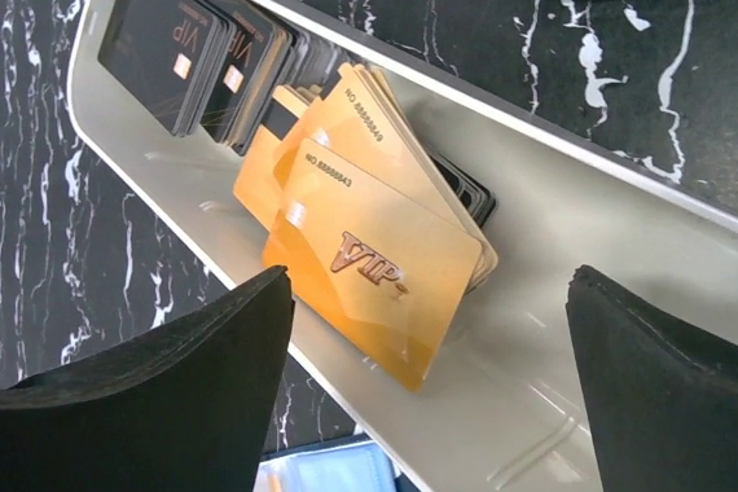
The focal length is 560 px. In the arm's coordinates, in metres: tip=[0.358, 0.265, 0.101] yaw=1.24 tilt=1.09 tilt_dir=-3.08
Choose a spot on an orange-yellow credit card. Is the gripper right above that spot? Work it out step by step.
Orange-yellow credit card: at (380, 262)
Where the gripper would land: (456, 270)
Offset right in the picture ≈ -0.029 m
Offset up in the picture ≈ 0.003 m
Picture right, in the arm's axes = (cos(yaw), sin(yaw)) = (cos(1.24), sin(1.24)) = (0.325, 0.946)
Picture up, in the arm's axes = (-sin(yaw), cos(yaw)) = (-0.946, 0.325)
Move = offset right × picture right + offset up × picture up = -0.029 × (0.325, 0.946) + 0.003 × (-0.946, 0.325) = (-0.012, -0.026) m
Target = tip + move = (0.358, 0.265) + (-0.012, -0.026) = (0.346, 0.239) m
Distance to move = √((-0.012)² + (-0.026)²) = 0.029 m
Lined up (within 0.02 m)? 0.029 ≥ 0.02, so no
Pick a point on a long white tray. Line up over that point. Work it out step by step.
Long white tray: at (486, 436)
Where the gripper would land: (456, 270)
Offset right in the picture ≈ 0.001 m
Offset up in the picture ≈ -0.052 m
Picture right, in the arm's axes = (cos(yaw), sin(yaw)) = (cos(1.24), sin(1.24)) = (0.325, 0.946)
Picture up, in the arm's axes = (-sin(yaw), cos(yaw)) = (-0.946, 0.325)
Move = offset right × picture right + offset up × picture up = 0.001 × (0.325, 0.946) + (-0.052) × (-0.946, 0.325) = (0.050, -0.016) m
Target = tip + move = (0.358, 0.265) + (0.050, -0.016) = (0.408, 0.249) m
Distance to move = √(0.050² + (-0.016)²) = 0.052 m
Lined up before the move (within 0.02 m)? 0.052 ≥ 0.02, so no
